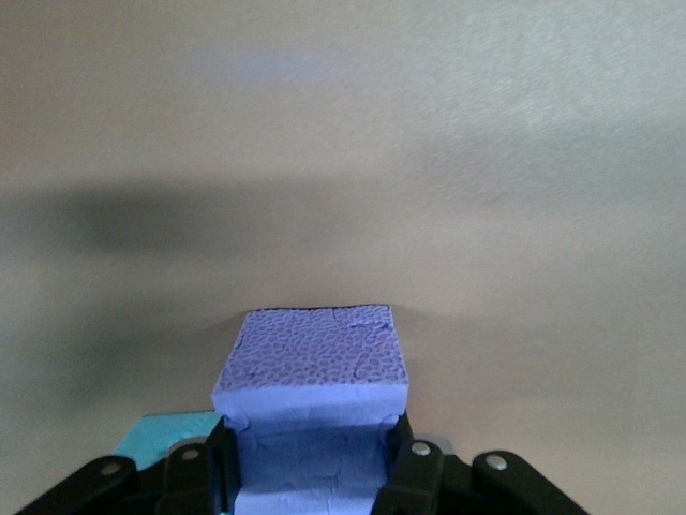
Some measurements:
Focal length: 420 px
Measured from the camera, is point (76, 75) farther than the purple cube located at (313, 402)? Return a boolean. true
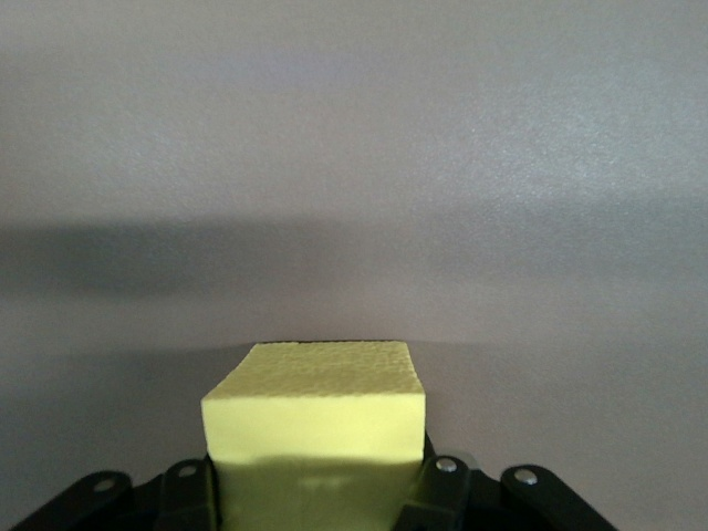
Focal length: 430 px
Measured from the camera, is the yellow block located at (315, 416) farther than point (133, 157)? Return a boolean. false
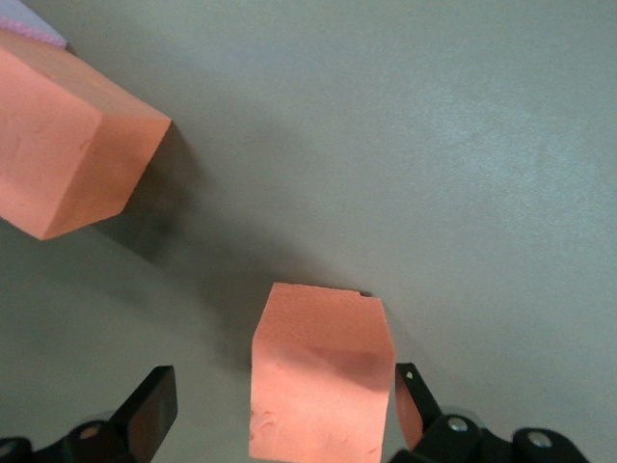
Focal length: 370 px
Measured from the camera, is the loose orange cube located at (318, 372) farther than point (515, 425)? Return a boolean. false
